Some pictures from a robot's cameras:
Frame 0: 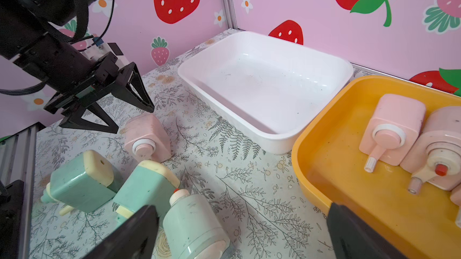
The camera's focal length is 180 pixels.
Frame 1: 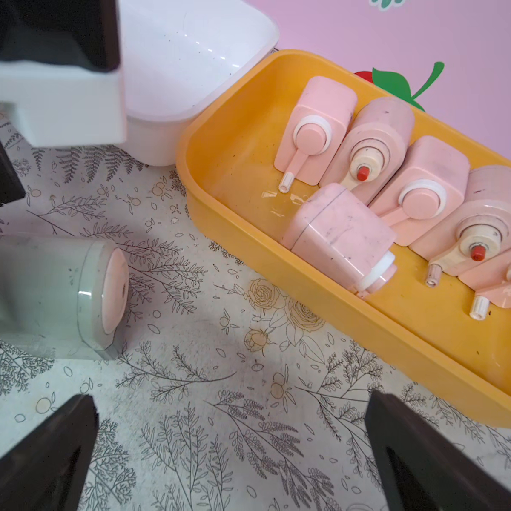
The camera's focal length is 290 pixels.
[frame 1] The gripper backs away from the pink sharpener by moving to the left.
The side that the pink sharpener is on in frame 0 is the right.
